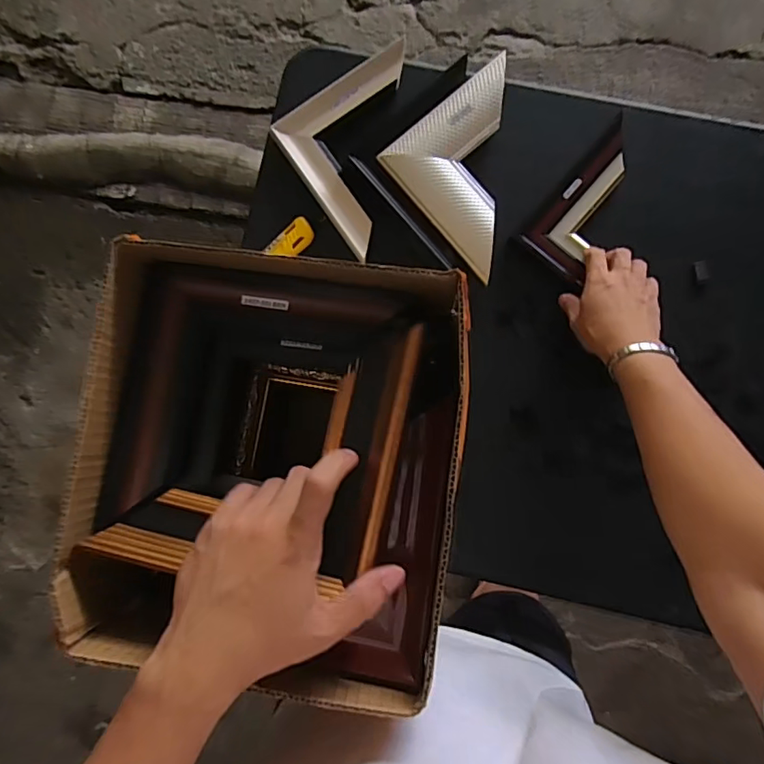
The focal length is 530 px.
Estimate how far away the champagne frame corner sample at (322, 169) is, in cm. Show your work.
Edge pixels: (402, 39), (359, 262)
Actual size ≈ 27.5 cm
Size in the image = √((402 - 359)² + (262 - 39)²) = 227 px
Distance = focal length · actual size / size in the image = 530 · 27.5 / 227 = 64.2 cm
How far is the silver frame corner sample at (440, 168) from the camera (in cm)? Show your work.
Edge pixels: (488, 62), (487, 283)
Actual size ≈ 25.9 cm
Size in the image = √((488 - 487)² + (283 - 62)²) = 221 px
Distance = focal length · actual size / size in the image = 530 · 25.9 / 221 = 62.1 cm
